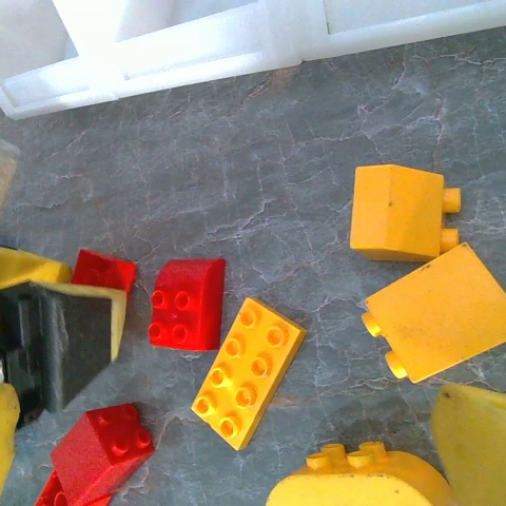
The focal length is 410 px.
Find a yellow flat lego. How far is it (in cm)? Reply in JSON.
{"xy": [247, 369], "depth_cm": 19.0}
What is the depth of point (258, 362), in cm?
18.8
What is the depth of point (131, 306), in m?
0.251
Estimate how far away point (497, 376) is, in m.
0.147
